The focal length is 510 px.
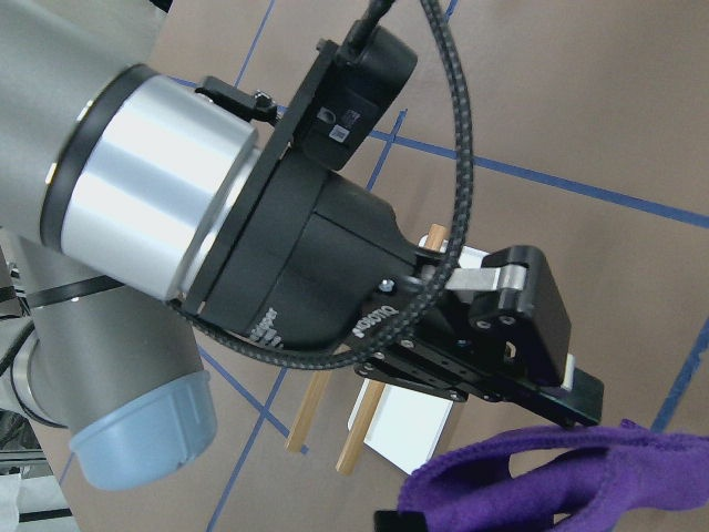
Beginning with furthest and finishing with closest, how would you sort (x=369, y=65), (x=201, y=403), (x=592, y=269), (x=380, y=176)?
(x=380, y=176) → (x=592, y=269) → (x=201, y=403) → (x=369, y=65)

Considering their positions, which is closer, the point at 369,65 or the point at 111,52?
the point at 111,52

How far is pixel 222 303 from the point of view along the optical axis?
0.18 meters

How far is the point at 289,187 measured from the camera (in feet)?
0.57

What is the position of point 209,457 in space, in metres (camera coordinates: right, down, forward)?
(-0.211, 0.279, 0.740)

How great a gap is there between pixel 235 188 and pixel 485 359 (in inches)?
4.51

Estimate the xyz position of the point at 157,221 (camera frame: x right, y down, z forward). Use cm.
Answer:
(-6.5, -1.4, 16.7)

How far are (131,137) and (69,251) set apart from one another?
47 millimetres

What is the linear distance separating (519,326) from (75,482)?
41.07 inches

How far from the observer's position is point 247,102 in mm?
214

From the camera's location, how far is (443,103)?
2.067 ft

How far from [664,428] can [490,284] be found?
334mm

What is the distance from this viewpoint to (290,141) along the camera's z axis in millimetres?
188

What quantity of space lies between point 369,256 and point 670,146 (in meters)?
0.41

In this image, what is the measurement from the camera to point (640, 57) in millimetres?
493

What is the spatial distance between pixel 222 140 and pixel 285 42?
77.9cm

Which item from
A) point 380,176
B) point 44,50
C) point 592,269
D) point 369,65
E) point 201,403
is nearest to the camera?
point 44,50

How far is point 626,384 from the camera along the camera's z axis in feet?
1.43

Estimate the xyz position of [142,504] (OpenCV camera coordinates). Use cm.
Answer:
(-33.9, 38.2, 81.2)

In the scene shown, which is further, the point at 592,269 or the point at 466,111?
the point at 592,269

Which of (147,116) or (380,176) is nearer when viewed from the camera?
(147,116)

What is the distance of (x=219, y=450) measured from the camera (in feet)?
2.39

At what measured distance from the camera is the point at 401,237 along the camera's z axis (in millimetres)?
182
